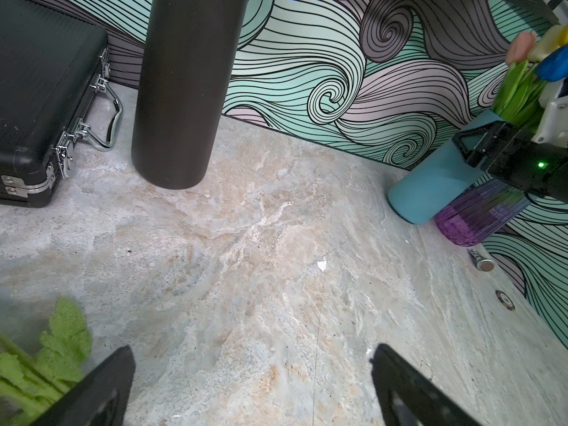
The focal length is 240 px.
tool-frame planar gripper move to the black vase @ (194, 28) ... Left by 0.05 m, up by 0.13 m
tool-frame planar gripper move to the black case @ (12, 63) ... Left by 0.26 m, up by 0.11 m
TCP approach offset of the black case @ (12, 63) ... 0.24 m
